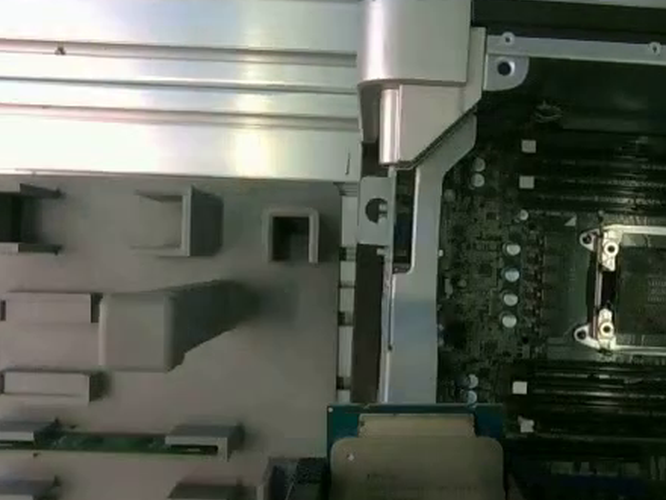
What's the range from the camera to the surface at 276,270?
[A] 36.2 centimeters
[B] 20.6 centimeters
[A]

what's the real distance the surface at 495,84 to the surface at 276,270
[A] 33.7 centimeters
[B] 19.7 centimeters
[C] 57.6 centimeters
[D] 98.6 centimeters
[B]

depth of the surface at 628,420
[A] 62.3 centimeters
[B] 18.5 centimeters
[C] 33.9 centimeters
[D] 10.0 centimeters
[C]

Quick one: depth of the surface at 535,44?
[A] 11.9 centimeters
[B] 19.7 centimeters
[B]

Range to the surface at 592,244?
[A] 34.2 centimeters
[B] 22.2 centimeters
[A]

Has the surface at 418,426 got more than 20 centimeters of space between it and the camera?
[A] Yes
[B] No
[B]

